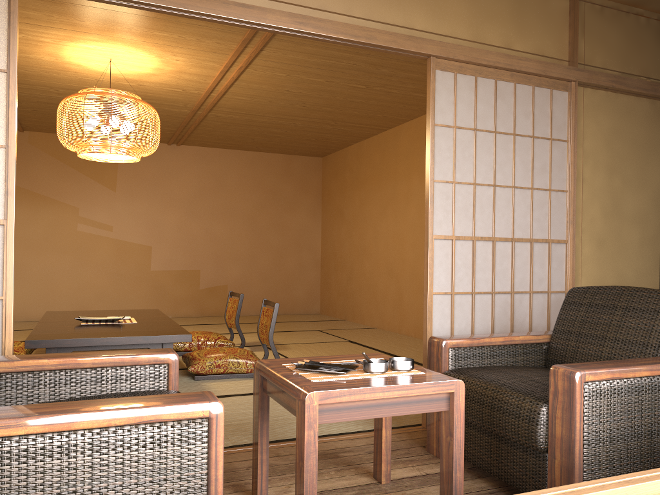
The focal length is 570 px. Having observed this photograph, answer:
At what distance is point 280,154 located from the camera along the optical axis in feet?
29.1

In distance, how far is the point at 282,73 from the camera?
16.4 feet

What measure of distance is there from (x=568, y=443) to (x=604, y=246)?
204 centimetres

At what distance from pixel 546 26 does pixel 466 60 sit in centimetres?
70

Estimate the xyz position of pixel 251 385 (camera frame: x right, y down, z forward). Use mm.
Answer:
(-538, 871, 3924)

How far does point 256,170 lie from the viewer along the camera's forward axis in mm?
8716

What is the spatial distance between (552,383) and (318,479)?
0.98m

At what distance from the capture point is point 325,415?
5.41 feet

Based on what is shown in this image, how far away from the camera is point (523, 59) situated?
3.18 m

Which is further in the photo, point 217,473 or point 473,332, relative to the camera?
point 473,332

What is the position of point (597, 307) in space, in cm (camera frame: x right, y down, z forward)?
(119, 22, 256)

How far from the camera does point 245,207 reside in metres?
8.65

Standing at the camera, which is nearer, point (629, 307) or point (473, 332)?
point (629, 307)

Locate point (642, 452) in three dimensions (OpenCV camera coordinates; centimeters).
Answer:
(106, 66, 194)

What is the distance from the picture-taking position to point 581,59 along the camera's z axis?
345 cm

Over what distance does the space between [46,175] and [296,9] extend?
6.06m

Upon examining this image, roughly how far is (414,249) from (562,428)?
4.70 meters

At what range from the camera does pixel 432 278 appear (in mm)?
2978

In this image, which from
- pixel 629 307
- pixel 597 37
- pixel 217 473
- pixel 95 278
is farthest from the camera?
pixel 95 278

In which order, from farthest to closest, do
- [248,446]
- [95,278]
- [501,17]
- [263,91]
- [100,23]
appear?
[95,278], [263,91], [100,23], [501,17], [248,446]

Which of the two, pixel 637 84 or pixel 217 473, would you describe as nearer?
pixel 217 473

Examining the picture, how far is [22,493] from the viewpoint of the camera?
3.98ft

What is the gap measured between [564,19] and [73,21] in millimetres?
3233
